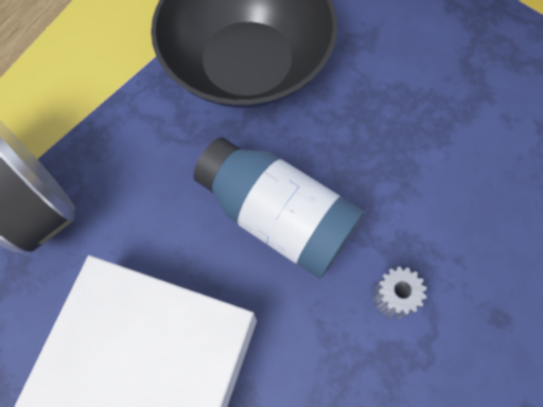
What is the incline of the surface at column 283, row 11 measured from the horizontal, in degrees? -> 45
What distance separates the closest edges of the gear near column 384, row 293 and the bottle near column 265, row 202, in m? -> 0.026
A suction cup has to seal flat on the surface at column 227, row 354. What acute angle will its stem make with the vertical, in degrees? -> 0
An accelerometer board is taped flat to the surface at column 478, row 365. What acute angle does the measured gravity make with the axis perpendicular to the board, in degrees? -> 0
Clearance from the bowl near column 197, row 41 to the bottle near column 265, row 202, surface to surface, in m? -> 0.019
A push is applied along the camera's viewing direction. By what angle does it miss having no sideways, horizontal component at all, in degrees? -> 21
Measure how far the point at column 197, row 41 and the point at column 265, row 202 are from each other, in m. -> 0.141
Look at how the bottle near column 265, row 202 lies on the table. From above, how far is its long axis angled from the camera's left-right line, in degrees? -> 35
